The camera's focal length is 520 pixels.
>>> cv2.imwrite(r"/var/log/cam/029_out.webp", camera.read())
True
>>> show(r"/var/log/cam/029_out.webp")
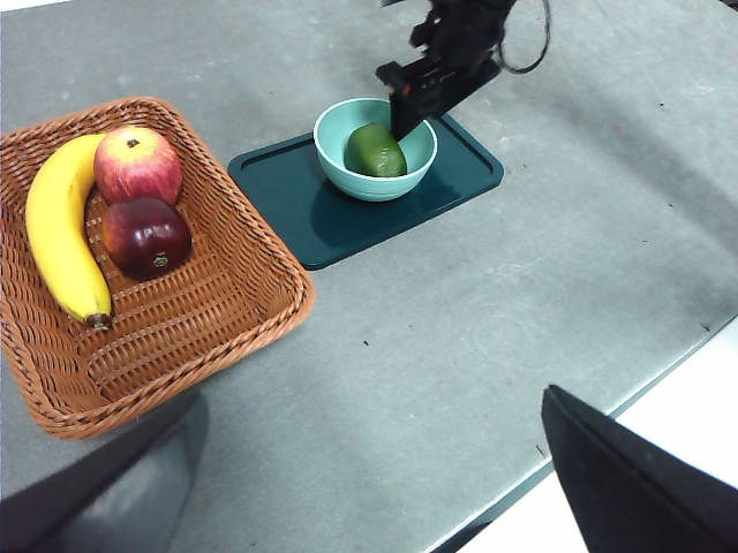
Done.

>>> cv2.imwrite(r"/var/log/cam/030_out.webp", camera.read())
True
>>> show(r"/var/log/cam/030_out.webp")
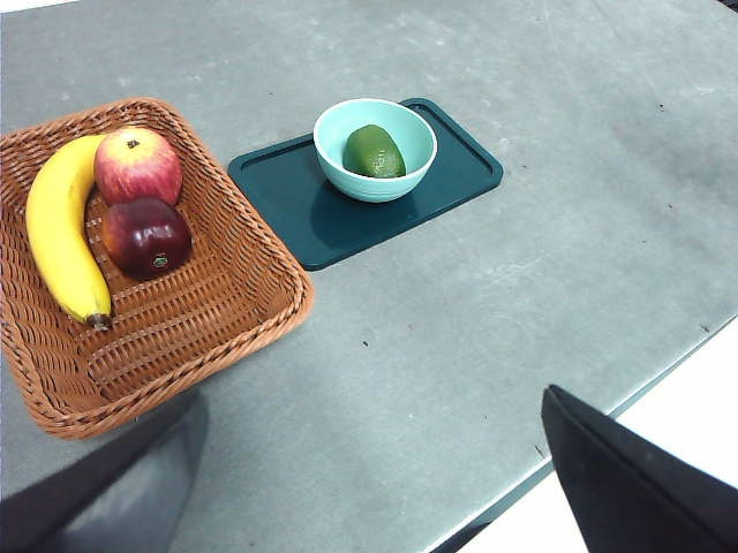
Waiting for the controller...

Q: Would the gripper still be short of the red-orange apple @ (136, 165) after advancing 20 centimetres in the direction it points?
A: yes
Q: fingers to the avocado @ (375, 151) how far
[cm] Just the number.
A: 41
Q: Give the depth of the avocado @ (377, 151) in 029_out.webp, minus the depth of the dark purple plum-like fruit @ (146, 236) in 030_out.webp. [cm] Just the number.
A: 10
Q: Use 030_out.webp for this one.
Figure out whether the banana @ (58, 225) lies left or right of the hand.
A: left
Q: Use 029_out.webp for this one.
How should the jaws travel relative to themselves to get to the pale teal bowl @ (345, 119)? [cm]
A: 3 to the left, 4 up, 44 forward
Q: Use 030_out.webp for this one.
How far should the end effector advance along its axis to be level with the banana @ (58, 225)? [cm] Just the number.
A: 29
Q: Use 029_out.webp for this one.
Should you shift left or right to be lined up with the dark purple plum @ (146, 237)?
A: left
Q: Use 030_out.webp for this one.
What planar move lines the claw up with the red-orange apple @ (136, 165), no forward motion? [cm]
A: 19 to the left, 1 up
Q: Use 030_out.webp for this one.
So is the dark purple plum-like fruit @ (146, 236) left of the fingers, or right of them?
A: left
